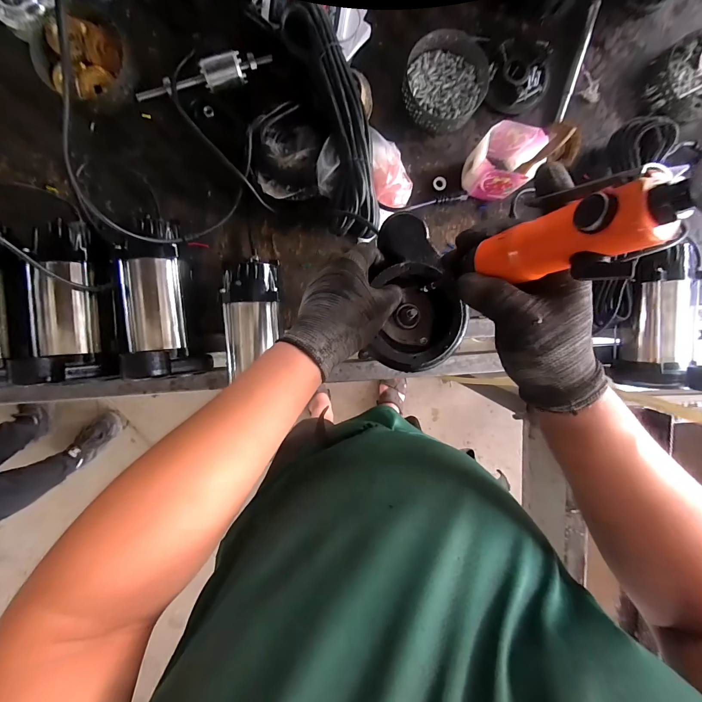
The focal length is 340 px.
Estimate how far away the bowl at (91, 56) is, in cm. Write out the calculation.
Endpoints: (94, 0), (95, 111)
Real span ≈ 17.4 cm
Span in the image = √((95 - 94)² + (111 - 0)²) = 111 px
Distance = focal length · real span / span in the image = 340 · 17.4 / 111 = 53.3 cm
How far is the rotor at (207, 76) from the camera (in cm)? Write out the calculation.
Endpoints: (135, 94), (272, 59)
Real span ≈ 22.2 cm
Span in the image = √((272 - 135)² + (94 - 59)²) = 141 px
Distance = focal length · real span / span in the image = 340 · 22.2 / 141 = 53.5 cm
